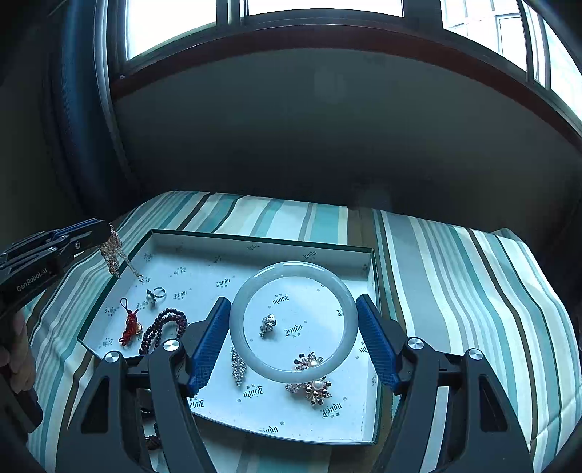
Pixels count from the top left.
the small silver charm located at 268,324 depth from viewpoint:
213 millimetres
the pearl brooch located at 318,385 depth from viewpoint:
158 millimetres
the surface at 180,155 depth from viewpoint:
651 millimetres
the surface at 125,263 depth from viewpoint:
252 millimetres
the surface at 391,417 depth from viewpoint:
141 millimetres
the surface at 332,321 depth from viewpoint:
224 millimetres
